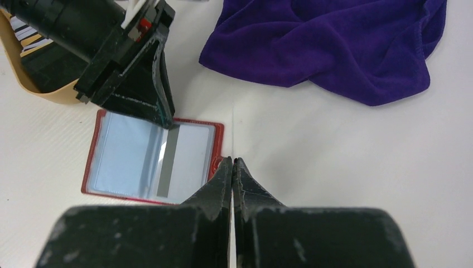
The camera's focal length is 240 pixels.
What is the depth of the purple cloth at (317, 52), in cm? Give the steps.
True size ~ 28.1 cm
Edges: (202, 52), (431, 52)
Size in pixels = 431 - 202 = 229 px
Distance = focal length * true size / size in pixels = 240 * 28.1 / 229 = 29.4 cm
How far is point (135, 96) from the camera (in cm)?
23.8
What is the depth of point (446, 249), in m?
0.259
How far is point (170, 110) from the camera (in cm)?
28.5
